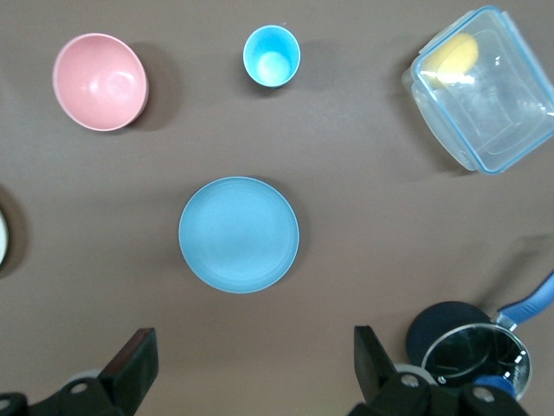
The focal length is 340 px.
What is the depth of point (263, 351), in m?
0.607
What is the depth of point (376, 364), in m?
0.116
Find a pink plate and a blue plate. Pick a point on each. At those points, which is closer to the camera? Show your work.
Pink plate: pixel (99, 78), depth ≈ 51.3 cm
Blue plate: pixel (239, 234), depth ≈ 56.8 cm
Compare the depths: 51.3 < 56.8
Answer: pink plate
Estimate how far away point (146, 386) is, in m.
0.139
